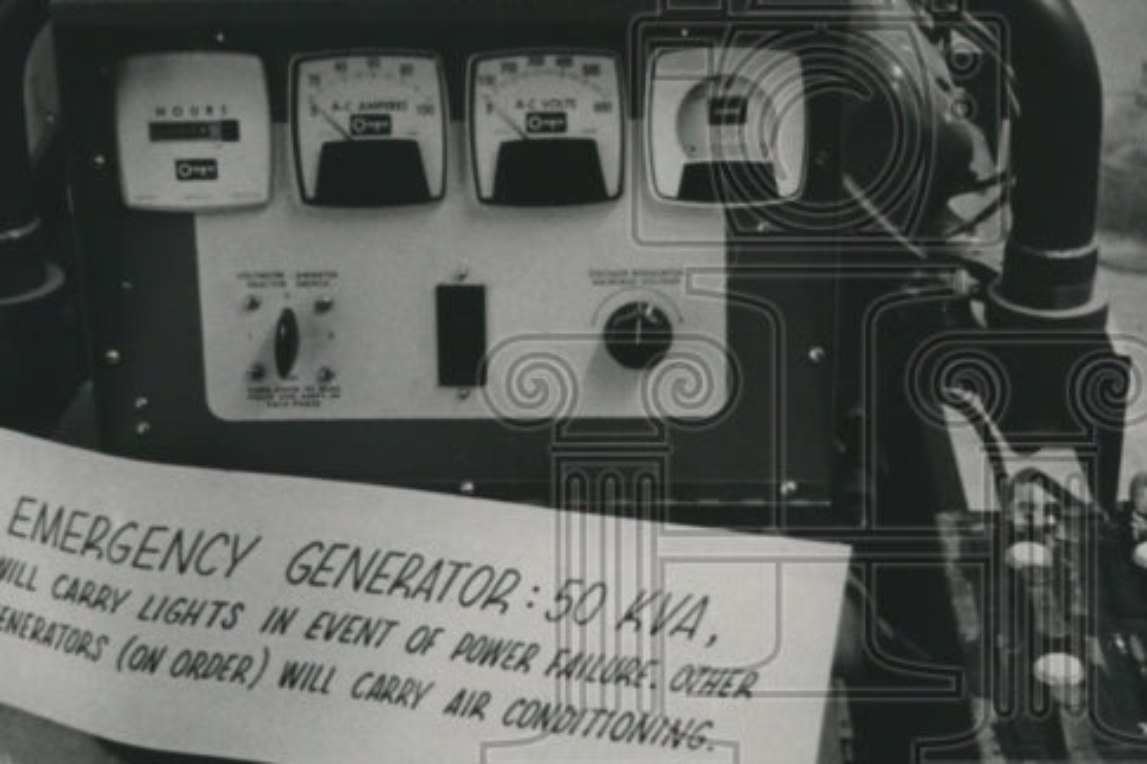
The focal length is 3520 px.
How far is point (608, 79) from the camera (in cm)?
212.6
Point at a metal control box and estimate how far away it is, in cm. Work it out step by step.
Pixel: (464, 180)
Opposite edges: (67, 131), (833, 230)
Apparent span = sqrt((833 - 67)**2 + (230 - 131)**2) = 772 px
Actual span ~ 47.9 cm
Depth = focal length * actual span / apparent span = 3520 * 47.9 / 772 = 218.4 cm
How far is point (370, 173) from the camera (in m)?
2.15
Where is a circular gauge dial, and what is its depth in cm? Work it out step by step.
Pixel: (547, 128)
Opposite edges: (488, 55), (604, 199)
Apparent span = sqrt((604 - 488)**2 + (199 - 55)**2) = 185 px
Actual span ~ 11.2 cm
Depth = focal length * actual span / apparent span = 3520 * 11.2 / 185 = 213.1 cm
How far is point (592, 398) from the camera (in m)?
2.22
